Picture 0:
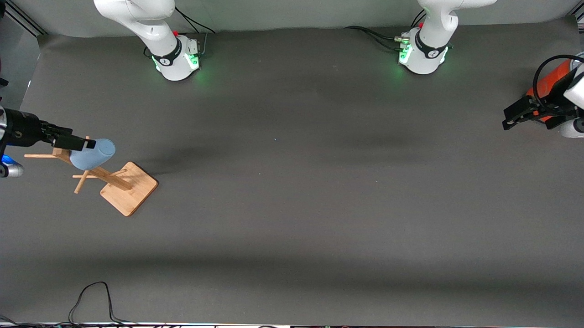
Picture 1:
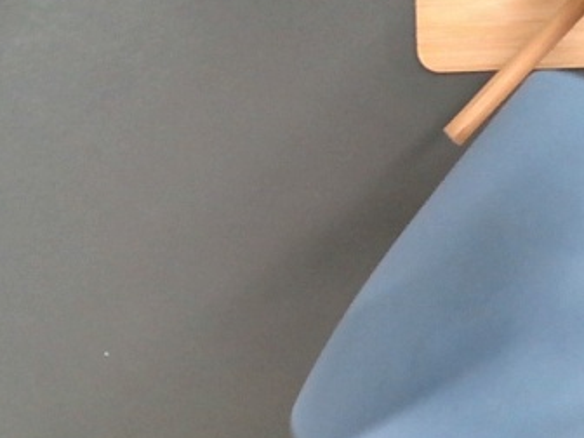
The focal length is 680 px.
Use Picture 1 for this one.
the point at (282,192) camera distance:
50.0 centimetres
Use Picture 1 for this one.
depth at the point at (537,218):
13.5 centimetres
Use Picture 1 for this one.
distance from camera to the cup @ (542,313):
13.2 centimetres
